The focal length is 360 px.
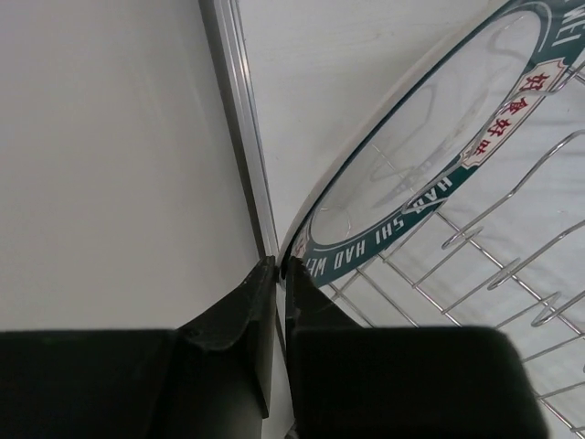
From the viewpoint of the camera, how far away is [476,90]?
22.0cm

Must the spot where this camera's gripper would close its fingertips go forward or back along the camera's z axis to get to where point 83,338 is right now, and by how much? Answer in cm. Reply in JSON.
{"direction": "back", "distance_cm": 11.6}

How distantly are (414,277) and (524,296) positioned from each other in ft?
0.26

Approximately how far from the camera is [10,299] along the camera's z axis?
274 millimetres

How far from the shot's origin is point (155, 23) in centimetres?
35.7

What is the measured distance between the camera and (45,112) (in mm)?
285

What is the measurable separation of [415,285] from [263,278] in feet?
0.71

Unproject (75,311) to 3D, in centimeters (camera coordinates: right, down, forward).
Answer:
(-19.5, 7.7, 31.4)

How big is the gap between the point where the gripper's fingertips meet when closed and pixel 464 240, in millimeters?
168

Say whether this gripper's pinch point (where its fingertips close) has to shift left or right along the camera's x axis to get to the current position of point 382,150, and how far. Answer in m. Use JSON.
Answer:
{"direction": "right", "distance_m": 0.071}

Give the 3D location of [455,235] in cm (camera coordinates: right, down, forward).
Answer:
(11.7, 0.8, 26.0)

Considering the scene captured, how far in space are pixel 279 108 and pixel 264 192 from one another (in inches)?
4.25

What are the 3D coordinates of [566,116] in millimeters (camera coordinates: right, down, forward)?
(154, -61, 201)

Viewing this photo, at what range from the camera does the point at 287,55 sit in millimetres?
291

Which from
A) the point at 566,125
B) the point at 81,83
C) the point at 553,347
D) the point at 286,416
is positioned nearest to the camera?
the point at 566,125

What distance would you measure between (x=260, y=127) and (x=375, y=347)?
323mm

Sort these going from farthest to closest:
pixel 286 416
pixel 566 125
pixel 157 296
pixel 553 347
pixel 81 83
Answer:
pixel 286 416, pixel 157 296, pixel 81 83, pixel 553 347, pixel 566 125

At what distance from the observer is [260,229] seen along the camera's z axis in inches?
18.40

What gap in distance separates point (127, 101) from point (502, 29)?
0.31 m

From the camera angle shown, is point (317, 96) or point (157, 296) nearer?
point (317, 96)

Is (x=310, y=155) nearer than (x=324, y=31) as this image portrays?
No

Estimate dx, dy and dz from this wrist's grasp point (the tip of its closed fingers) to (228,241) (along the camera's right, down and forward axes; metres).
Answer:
(-0.080, 0.006, 0.315)

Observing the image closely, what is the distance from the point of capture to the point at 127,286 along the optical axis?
0.35 meters

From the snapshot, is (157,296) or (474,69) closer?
(474,69)

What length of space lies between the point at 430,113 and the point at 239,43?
19.7 cm

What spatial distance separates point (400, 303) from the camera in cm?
31.6

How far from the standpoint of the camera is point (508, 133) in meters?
0.21
